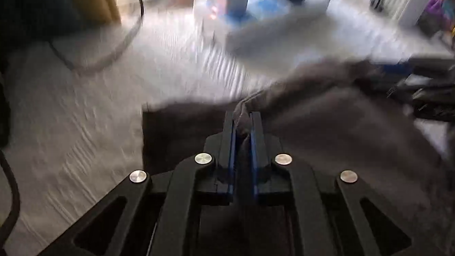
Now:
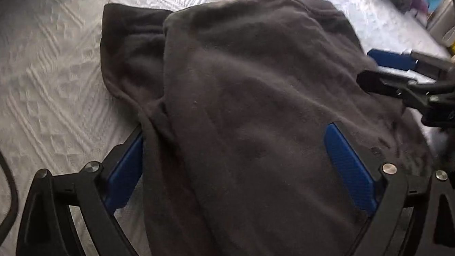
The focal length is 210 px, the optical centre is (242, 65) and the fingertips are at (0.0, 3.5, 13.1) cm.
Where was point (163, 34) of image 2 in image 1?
[211, 136]
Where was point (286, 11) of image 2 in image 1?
[333, 95]
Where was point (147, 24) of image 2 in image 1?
[191, 126]
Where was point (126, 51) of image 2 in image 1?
[172, 157]
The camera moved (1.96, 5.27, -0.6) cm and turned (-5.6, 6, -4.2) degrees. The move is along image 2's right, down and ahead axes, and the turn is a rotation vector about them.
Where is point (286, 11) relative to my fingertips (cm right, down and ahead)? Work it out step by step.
Match in image 1: (333, 95)
Lens distortion: small
With the camera's turn undone = (333, 95) rotated by (5.6, -6, 4.2) degrees = (306, 79)
Parallax in y = 79 − 11 = 68 px
Pixels from centre = 79 − 65 = 14 px
Depth = (focal length × move down − pixels from centre × move ahead) / parallax = (210 × 5.27 − 14 × (-0.6)) / 68 = (1106.7 − (-8.4)) / 68 = 1115.1 / 68 = 16.4 cm
Right of the camera ≈ 3.6 cm
Down from the camera ≈ -4.4 cm
From the fingertips = (right, down, depth) − fingertips = (3.6, -4.4, 16.4) − (0.0, 3.5, 13.1) = (3.6, -7.9, 3.3) cm
Between the fingers? no
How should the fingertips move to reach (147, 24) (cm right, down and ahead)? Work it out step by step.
Match in image 1: (191, 126)
Lens distortion: too large to triangulate
Depth ≈ 13.6 cm
Right of the camera ≈ -6.7 cm
Down from the camera ≈ -2.9 cm
From the fingertips = (right, down, depth) − fingertips = (-6.7, -2.9, 13.6) − (0.0, 3.5, 13.1) = (-6.7, -6.4, 0.5) cm
Between the fingers? no
